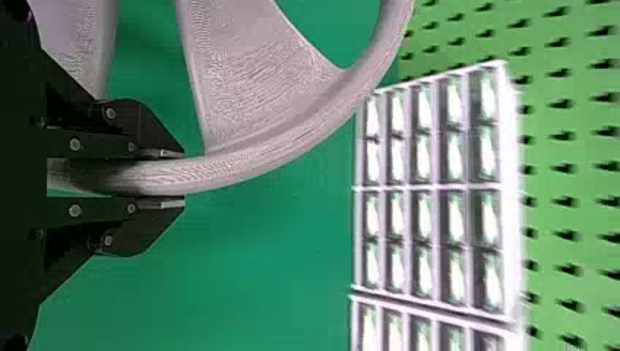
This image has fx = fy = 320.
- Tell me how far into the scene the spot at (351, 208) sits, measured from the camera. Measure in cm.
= 51.9
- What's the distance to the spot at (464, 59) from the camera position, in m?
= 0.574
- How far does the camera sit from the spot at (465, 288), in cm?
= 40.2
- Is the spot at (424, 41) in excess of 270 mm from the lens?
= yep
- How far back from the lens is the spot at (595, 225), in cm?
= 43.8
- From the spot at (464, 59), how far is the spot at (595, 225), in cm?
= 33.8
